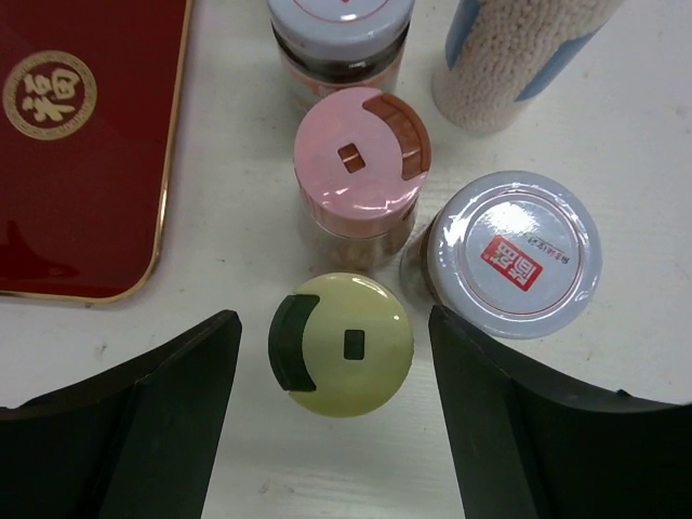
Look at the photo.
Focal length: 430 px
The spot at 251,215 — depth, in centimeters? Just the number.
25
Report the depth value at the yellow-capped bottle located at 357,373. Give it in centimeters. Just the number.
13
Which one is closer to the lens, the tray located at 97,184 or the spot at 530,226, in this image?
spot at 530,226
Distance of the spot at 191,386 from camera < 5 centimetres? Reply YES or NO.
NO
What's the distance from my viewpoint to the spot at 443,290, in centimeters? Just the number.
15
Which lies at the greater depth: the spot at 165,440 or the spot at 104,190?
spot at 104,190
